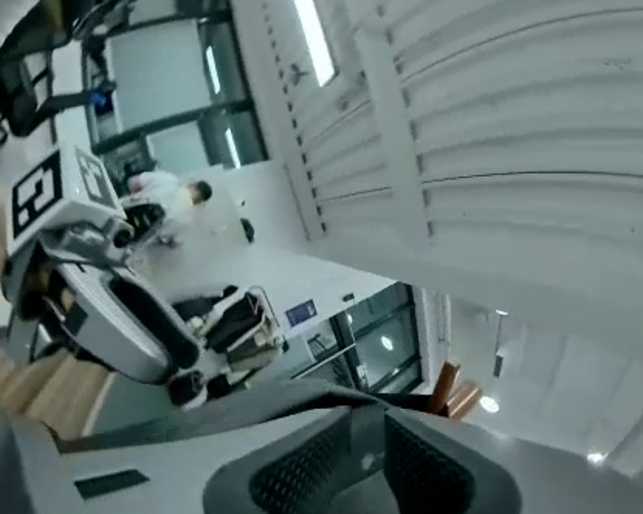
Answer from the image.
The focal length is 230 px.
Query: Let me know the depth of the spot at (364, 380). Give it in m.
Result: 4.46 meters from the camera.
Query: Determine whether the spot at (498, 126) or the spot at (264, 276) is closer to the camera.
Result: Pretty sure it's the spot at (498, 126).
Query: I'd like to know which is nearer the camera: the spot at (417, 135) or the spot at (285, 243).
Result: The spot at (417, 135), by the look of it.
